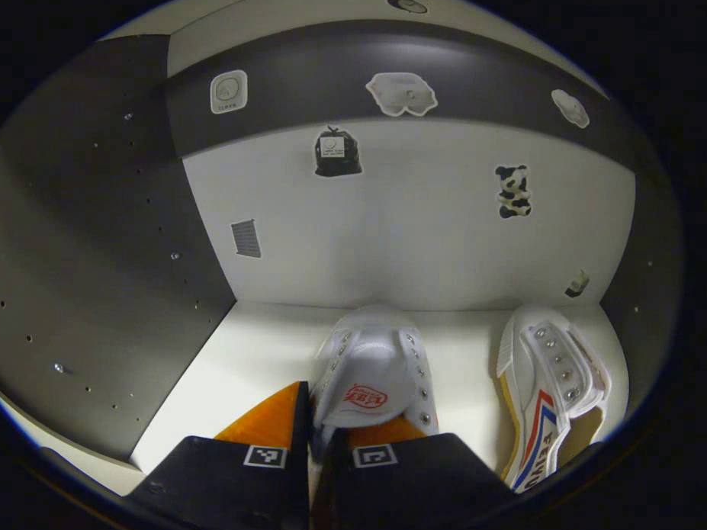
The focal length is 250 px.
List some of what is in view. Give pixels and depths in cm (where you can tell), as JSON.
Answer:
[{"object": "white shelf", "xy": [256, 351], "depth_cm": 20.8}, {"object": "white shoe", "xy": [374, 366]}]

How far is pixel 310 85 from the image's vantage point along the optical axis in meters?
0.12

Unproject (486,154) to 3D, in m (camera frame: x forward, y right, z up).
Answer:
(0.139, 0.099, 0.088)

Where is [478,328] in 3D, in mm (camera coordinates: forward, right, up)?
(216, 128, -70)

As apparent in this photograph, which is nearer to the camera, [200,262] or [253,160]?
[253,160]

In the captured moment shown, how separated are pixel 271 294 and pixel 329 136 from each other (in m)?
0.19

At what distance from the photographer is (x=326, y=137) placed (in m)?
0.15

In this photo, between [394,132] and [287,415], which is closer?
[287,415]

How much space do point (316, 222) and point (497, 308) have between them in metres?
0.21

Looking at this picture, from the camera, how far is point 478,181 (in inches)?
6.02

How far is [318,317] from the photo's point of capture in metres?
0.24

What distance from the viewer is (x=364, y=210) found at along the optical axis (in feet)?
0.59

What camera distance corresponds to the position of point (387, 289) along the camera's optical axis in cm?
22.5

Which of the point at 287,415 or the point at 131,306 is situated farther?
the point at 131,306

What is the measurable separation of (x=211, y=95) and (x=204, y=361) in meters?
0.28

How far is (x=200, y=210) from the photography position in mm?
196

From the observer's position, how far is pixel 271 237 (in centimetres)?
20.4

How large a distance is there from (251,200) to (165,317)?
0.14 meters
